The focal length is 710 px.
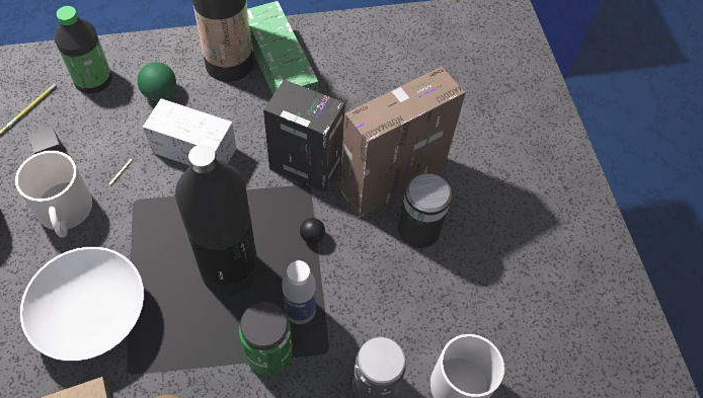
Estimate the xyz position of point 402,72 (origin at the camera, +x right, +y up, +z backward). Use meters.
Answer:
(0.093, 0.231, -1.293)

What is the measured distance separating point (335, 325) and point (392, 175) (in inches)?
9.48

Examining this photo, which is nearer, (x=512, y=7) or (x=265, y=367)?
(x=265, y=367)

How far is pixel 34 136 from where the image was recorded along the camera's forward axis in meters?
1.14

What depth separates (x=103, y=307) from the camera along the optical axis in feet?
3.39

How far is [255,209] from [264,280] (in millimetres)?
125

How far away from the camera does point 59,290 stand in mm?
1032

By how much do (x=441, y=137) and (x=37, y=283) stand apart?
2.067 ft

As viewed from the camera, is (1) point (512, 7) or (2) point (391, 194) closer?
(2) point (391, 194)

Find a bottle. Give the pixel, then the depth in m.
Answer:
(218, 222), 0.863 m

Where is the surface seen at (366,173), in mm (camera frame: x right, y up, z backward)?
(21, 37, -1026)

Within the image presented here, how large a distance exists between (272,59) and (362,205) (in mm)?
312

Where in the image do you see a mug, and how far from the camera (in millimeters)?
[50,182], 1123 millimeters

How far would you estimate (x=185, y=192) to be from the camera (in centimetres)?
84.7

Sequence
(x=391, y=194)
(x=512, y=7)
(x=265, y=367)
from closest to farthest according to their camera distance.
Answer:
1. (x=265, y=367)
2. (x=391, y=194)
3. (x=512, y=7)

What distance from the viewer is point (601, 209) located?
1.16 metres

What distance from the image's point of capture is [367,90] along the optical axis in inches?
49.93

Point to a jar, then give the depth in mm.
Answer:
[379, 371], 897 mm

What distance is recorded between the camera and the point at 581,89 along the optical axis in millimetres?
2206

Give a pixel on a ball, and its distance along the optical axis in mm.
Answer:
(156, 81), 1185 mm

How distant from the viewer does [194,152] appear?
0.81 m
